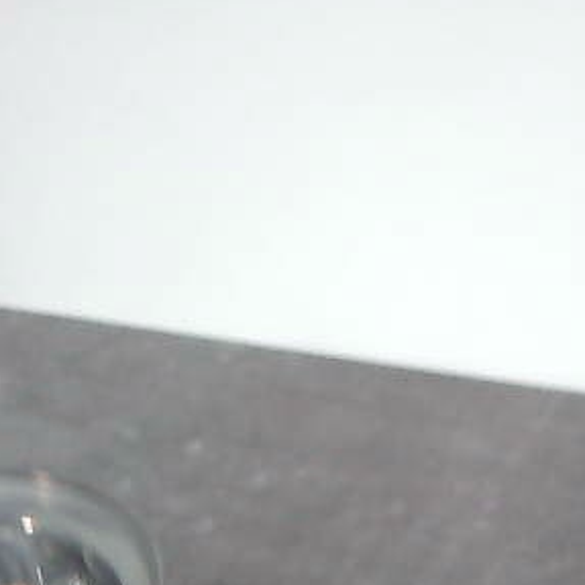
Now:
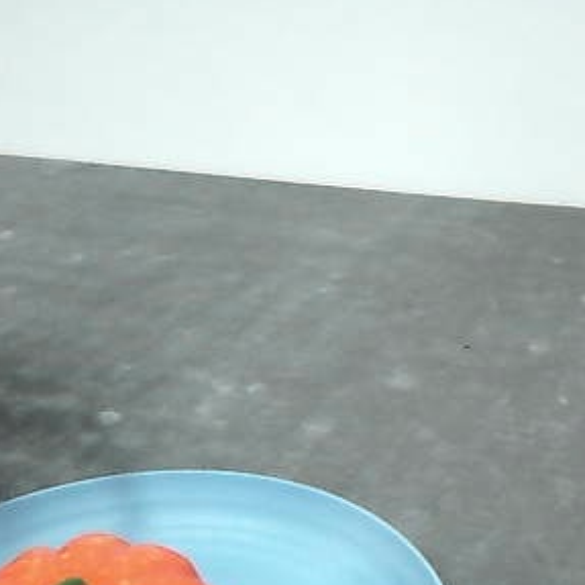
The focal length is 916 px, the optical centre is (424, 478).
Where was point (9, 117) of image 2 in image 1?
[185, 303]
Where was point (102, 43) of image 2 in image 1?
[273, 248]
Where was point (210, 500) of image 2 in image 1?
out of view
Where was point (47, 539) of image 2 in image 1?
out of view
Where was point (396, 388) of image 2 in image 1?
out of view
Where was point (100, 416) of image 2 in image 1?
out of view
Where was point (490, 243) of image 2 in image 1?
out of view
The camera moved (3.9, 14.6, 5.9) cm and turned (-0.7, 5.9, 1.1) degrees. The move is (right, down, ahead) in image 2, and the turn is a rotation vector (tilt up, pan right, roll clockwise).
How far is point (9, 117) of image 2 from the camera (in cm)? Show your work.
Same point in image 1: (185, 303)
Lens distortion: small
Without the rotation = (185, 303) rotated by (0.7, -5.9, -1.1) degrees = (77, 291)
Shift in y = 291 - 117 = 174 px
Pixels from centre = 291 - 478 = -187 px
Depth = (focal length * move down - pixels from centre * move ahead) / shift = (916 * 14.6 - (-187) * 5.9) / 174 = (13373.6 - (-1103.3)) / 174 = 14476.9 / 174 = 83.2 cm
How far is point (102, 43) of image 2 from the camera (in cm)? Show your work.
Same point in image 1: (273, 248)
Lens distortion: small
Without the rotation = (273, 248) rotated by (0.7, -5.9, -1.1) degrees = (169, 235)
Shift in y = 235 - 43 = 192 px
Pixels from centre = 235 - 478 = -243 px
Depth = (focal length * move down - pixels from centre * move ahead) / shift = (916 * 14.6 - (-243) * 5.9) / 192 = (13373.6 - (-1433.7)) / 192 = 14807.3 / 192 = 77.1 cm
